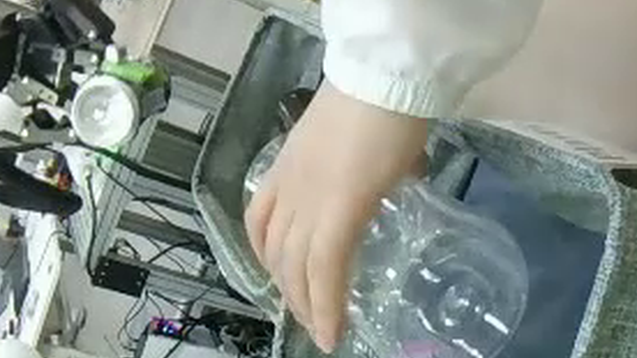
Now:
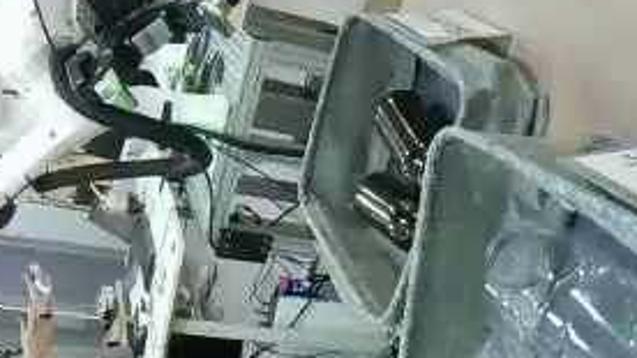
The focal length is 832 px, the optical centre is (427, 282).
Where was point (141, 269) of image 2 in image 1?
[14, 293]
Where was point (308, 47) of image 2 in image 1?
[209, 87]
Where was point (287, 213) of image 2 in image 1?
[163, 254]
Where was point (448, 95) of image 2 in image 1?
hidden
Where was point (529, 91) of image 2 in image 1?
hidden
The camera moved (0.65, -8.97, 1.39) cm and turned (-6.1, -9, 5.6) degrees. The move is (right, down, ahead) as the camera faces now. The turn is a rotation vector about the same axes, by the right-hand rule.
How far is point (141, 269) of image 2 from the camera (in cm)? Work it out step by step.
Same point in image 1: (14, 293)
Lens distortion: too large to triangulate
Depth by eye ≈ 276.2 cm
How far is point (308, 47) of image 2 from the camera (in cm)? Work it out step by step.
Same point in image 1: (209, 87)
Lens distortion: too large to triangulate
Depth by eye ≈ 257.8 cm
